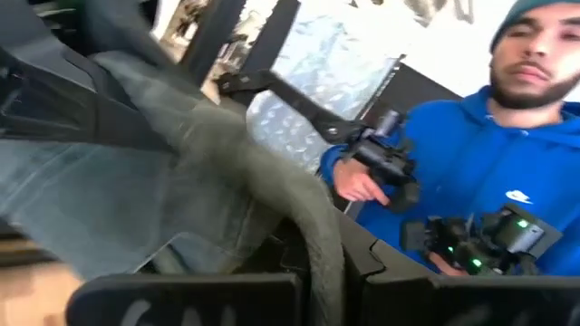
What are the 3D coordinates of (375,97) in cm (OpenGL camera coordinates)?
(61.0, 49.9, -214.1)

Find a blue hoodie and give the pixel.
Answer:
(490, 163)

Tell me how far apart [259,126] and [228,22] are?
7.509 feet

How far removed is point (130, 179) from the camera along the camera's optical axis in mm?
134

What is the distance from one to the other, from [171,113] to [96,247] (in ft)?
0.24

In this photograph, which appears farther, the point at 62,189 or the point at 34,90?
the point at 62,189

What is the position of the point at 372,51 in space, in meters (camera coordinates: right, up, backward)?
(0.591, 0.839, -2.141)

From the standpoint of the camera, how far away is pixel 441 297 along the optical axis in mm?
35

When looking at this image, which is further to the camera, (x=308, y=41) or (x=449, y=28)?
(x=449, y=28)

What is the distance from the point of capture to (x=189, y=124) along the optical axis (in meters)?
0.13

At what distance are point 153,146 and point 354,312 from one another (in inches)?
4.34

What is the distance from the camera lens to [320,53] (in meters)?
2.32

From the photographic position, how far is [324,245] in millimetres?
71

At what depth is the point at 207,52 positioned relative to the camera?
42.2 centimetres

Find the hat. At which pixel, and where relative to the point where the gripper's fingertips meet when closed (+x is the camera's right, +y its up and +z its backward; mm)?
[181,172], offset (-59, 16, -20)

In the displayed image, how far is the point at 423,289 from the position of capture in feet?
0.13

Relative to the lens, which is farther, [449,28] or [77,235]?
[449,28]

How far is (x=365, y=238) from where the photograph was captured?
0.246ft

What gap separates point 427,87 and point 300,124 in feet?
3.30
